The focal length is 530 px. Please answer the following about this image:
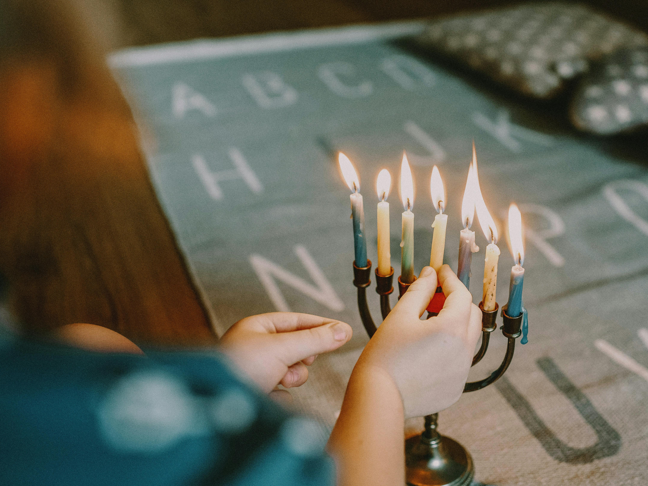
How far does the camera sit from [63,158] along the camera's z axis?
1170 mm

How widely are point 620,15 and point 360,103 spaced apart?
112cm

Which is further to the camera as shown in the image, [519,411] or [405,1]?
[405,1]

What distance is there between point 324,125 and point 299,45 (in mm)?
574

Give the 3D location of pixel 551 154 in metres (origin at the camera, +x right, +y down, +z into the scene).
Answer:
(0.49, -0.19, 1.13)

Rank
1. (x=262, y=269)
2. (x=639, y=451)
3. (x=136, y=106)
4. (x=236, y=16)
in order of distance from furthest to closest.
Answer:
(x=236, y=16), (x=136, y=106), (x=262, y=269), (x=639, y=451)

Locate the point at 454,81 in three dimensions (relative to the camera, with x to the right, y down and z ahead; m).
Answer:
(0.36, -0.44, 1.45)

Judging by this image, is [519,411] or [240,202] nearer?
[519,411]

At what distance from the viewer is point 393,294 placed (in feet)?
2.51

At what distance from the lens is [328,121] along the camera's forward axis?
1272 millimetres

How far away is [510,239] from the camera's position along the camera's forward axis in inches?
16.1

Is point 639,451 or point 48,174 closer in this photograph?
point 639,451

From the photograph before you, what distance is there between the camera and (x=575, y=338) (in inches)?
27.9

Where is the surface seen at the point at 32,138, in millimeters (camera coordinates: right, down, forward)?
(-687, -247, 1266)

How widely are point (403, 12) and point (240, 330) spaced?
203cm

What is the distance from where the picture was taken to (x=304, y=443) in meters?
0.25

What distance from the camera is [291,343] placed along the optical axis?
0.40m

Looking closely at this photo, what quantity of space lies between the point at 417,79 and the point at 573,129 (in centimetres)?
46

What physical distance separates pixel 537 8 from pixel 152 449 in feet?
5.18

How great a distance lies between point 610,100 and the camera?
3.51 ft

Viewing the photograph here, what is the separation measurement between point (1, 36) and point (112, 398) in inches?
90.8

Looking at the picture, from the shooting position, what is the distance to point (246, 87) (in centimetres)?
144

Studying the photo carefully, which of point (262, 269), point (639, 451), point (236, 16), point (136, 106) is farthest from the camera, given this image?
point (236, 16)
